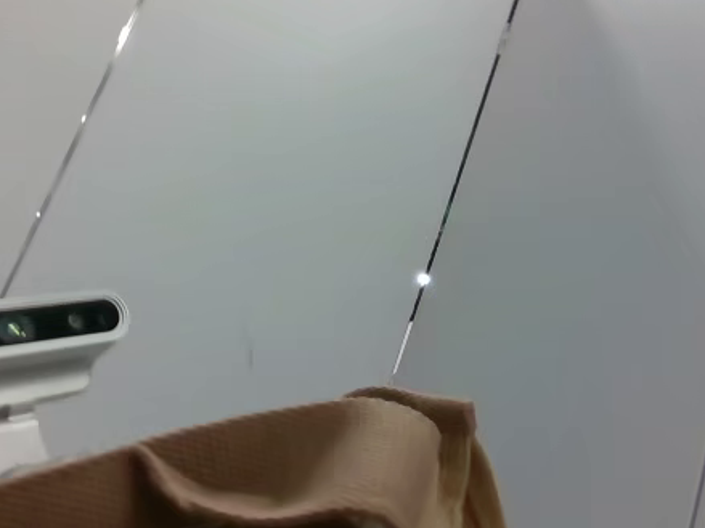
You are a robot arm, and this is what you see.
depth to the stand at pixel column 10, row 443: 0.396 m
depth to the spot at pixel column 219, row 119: 0.953 m
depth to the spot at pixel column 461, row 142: 1.108 m
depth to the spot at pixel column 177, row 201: 0.926 m
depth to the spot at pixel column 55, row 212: 0.866 m
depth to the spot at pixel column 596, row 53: 1.027 m
